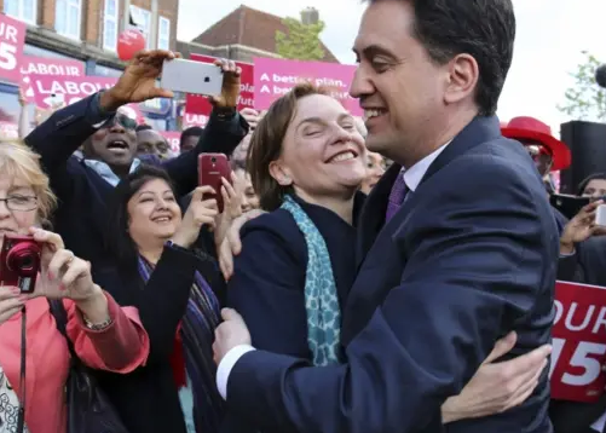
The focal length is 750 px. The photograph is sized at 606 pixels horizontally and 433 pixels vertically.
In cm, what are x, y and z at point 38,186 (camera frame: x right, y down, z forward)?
(-82, -9, 235)

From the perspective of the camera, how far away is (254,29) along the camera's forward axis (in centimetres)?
4466

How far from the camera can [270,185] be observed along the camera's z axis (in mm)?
2259

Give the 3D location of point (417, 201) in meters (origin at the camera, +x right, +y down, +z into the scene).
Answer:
(0.21, -0.03, 1.39)

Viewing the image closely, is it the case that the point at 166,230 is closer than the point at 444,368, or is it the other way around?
the point at 444,368

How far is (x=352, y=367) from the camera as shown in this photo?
1.25 m

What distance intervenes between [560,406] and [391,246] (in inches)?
99.6

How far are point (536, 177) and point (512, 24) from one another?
35cm

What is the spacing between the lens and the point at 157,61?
3.23 metres

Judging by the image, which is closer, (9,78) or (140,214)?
(140,214)

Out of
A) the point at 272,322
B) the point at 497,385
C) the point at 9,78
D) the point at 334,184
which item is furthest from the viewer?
the point at 9,78

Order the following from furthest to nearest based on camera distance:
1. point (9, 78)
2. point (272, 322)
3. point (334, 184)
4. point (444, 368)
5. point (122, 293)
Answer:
point (9, 78)
point (122, 293)
point (334, 184)
point (272, 322)
point (444, 368)

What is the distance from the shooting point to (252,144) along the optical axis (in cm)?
229

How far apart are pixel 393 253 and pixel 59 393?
1256mm

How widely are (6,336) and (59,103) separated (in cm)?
765

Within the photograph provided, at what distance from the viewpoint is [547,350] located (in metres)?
1.53

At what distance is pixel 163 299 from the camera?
2478mm

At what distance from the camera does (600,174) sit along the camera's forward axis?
526 centimetres

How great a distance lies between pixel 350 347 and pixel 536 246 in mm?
378

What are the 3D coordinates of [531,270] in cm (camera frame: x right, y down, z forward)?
(40, 9, 131)

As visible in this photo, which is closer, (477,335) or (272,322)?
(477,335)

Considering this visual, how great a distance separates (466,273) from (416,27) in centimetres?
53

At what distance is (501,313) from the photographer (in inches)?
49.6
